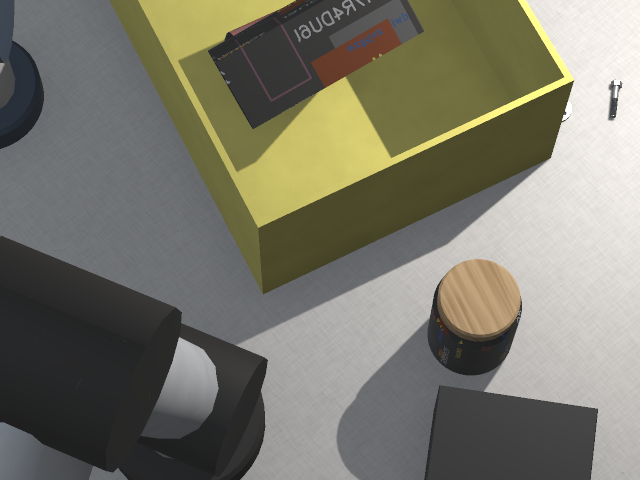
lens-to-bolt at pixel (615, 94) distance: 1.80 m
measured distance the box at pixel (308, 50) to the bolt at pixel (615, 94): 0.33 m
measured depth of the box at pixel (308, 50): 1.65 m
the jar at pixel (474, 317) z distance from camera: 1.62 m
